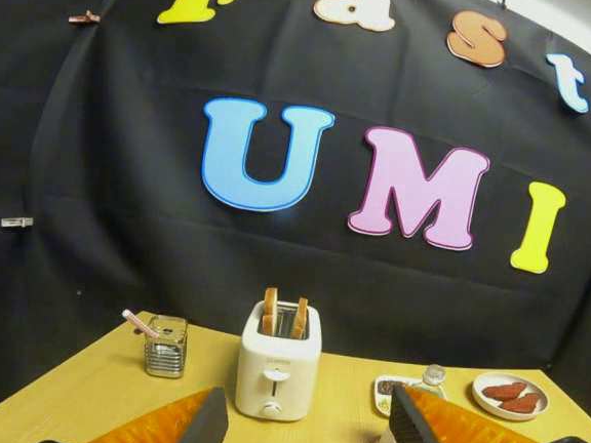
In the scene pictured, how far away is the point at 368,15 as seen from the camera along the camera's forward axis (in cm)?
86.1

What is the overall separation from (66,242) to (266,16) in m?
0.94

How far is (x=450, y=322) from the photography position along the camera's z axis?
84.2 cm

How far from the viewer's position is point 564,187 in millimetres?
850

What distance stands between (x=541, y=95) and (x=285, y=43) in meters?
0.86

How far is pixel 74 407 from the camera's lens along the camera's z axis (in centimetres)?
34.7

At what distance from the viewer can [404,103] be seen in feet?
2.76

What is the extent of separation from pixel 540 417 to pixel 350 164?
84.7 centimetres

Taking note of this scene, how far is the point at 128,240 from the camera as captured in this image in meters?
0.80

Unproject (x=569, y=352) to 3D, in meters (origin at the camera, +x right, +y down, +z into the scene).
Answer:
(1.024, 0.528, 0.847)

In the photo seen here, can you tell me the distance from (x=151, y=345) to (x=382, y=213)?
62.8cm

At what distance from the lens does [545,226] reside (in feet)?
2.78

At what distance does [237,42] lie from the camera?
0.84 m

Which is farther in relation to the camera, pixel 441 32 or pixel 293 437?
pixel 441 32

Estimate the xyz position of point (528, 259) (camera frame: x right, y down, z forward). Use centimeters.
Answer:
(71.4, 11.6, 84.8)

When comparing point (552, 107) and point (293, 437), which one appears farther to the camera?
point (552, 107)
